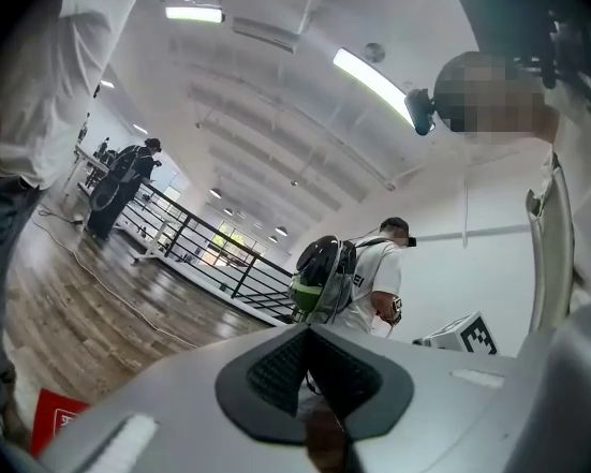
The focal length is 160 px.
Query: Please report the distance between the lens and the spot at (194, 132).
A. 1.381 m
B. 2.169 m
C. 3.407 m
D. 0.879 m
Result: C
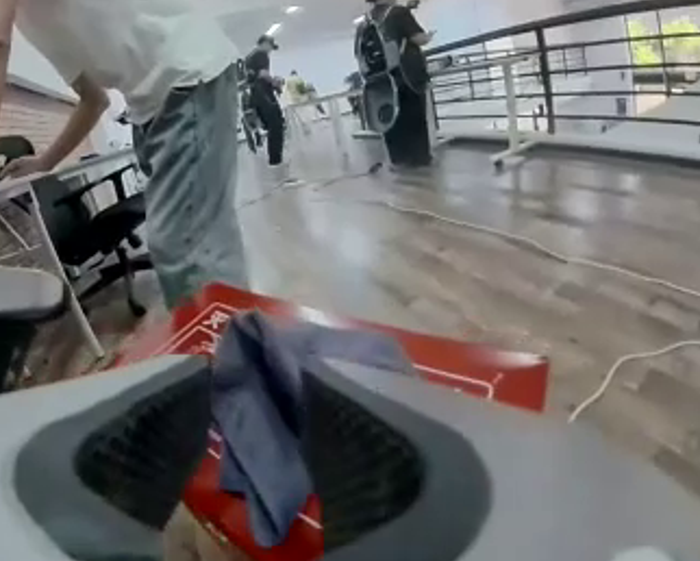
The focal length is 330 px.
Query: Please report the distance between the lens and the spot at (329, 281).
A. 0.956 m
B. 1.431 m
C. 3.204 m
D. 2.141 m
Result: B
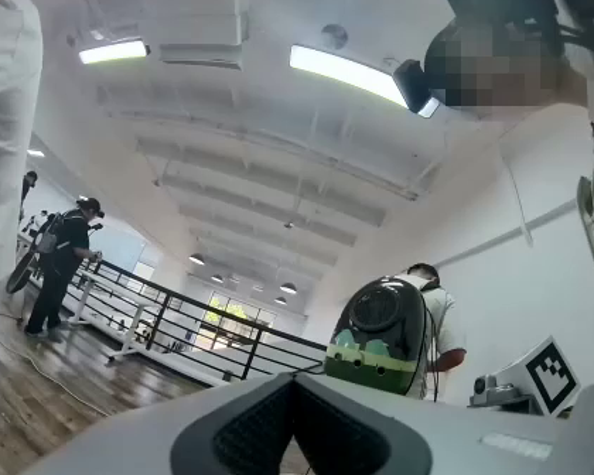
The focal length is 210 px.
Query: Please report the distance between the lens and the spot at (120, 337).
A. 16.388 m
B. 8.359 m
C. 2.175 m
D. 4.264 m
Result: C
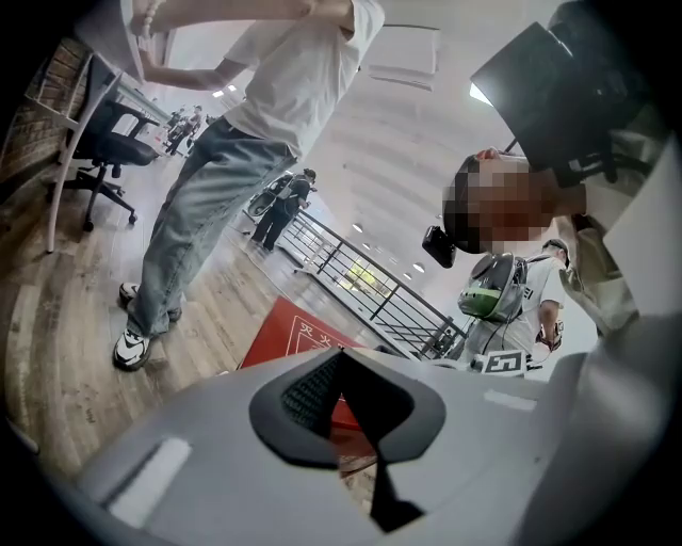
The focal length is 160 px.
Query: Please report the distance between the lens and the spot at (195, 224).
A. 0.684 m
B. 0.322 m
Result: B
